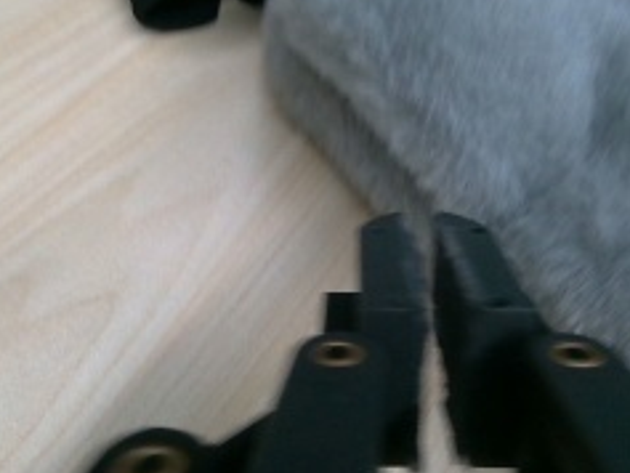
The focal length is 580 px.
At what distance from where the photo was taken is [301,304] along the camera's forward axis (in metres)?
0.167

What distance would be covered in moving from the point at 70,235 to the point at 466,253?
12.2 centimetres

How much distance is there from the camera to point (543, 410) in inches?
2.48

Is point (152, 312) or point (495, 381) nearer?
point (495, 381)

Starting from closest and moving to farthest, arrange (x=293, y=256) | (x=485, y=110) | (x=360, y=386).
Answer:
(x=360, y=386)
(x=485, y=110)
(x=293, y=256)

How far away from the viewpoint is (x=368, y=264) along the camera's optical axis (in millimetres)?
88

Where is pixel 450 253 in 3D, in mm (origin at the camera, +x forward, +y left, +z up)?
(89, -21, -3)

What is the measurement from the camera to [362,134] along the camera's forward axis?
16.6cm

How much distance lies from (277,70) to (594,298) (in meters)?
0.115

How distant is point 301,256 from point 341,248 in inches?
0.49

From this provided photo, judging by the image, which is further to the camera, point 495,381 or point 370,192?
point 370,192

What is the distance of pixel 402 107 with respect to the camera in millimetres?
144

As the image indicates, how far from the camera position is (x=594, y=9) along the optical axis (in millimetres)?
150

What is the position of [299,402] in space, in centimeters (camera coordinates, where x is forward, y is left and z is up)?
(6.2, 0.2, -1.8)

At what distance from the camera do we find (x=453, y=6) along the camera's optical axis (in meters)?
0.150

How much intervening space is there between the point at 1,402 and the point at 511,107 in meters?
0.149

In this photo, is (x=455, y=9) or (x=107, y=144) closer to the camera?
(x=455, y=9)

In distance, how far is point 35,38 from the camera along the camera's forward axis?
0.639 feet

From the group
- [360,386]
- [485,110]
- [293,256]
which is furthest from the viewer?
[293,256]

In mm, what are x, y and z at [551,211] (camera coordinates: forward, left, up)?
(133, -57, 6)

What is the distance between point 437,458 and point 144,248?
0.100 meters

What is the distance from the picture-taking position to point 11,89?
18.6 cm

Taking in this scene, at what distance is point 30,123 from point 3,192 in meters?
0.024
